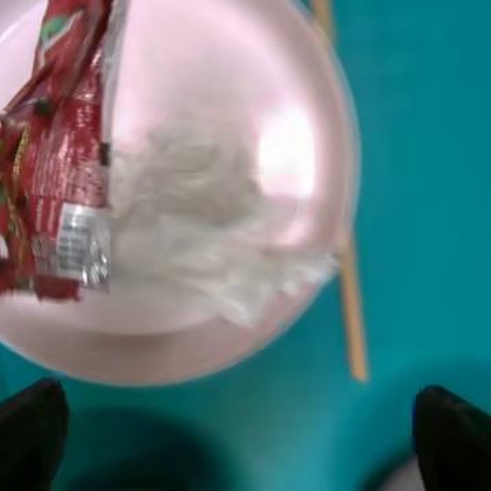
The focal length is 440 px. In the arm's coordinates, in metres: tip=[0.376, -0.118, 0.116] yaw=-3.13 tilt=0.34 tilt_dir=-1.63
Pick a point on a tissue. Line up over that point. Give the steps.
Tissue: pixel (201, 217)
Going straight down, the gripper lands at: (234, 289)
Offset right in the image: about -0.016 m
Offset up in the image: about 0.034 m
Image right, in the arm's axes = (cos(yaw), sin(yaw)) = (cos(-3.13), sin(-3.13)) = (-1.000, -0.012)
Image up, in the arm's axes = (-sin(yaw), cos(yaw)) = (0.012, -1.000)
Move = offset right * image right + offset up * image up = -0.016 * (-1.000, -0.012) + 0.034 * (0.012, -1.000) = (0.016, -0.034) m
Goal = tip + move = (0.376, -0.118) + (0.016, -0.034) = (0.392, -0.152) m
Length of the move = sqrt(0.016^2 + (-0.034)^2) = 0.038 m
Lined up to begin with (within 0.02 m)? 0.038 >= 0.02, so no
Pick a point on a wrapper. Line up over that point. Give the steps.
Wrapper: pixel (29, 177)
Going straight down, the gripper lands at: (234, 289)
Offset right in the image: about -0.084 m
Offset up in the image: about 0.051 m
Image right, in the arm's axes = (cos(yaw), sin(yaw)) = (cos(-3.13), sin(-3.13)) = (-1.000, -0.012)
Image up, in the arm's axes = (-sin(yaw), cos(yaw)) = (0.012, -1.000)
Move = offset right * image right + offset up * image up = -0.084 * (-1.000, -0.012) + 0.051 * (0.012, -1.000) = (0.085, -0.050) m
Goal = tip + move = (0.376, -0.118) + (0.085, -0.050) = (0.461, -0.168) m
Length of the move = sqrt(0.085^2 + (-0.050)^2) = 0.099 m
Lined up to begin with (within 0.02 m)? 0.099 >= 0.02, so no
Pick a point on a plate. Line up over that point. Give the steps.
Plate: pixel (213, 82)
Going straight down, the gripper lands at: (234, 289)
Offset right in the image: about -0.010 m
Offset up in the image: about 0.096 m
Image right, in the arm's axes = (cos(yaw), sin(yaw)) = (cos(-3.13), sin(-3.13)) = (-1.000, -0.012)
Image up, in the arm's axes = (-sin(yaw), cos(yaw)) = (0.012, -1.000)
Move = offset right * image right + offset up * image up = -0.010 * (-1.000, -0.012) + 0.096 * (0.012, -1.000) = (0.011, -0.096) m
Goal = tip + move = (0.376, -0.118) + (0.011, -0.096) = (0.387, -0.214) m
Length of the move = sqrt(0.011^2 + (-0.096)^2) = 0.097 m
Lined up to begin with (within 0.02 m)? 0.097 >= 0.02, so no
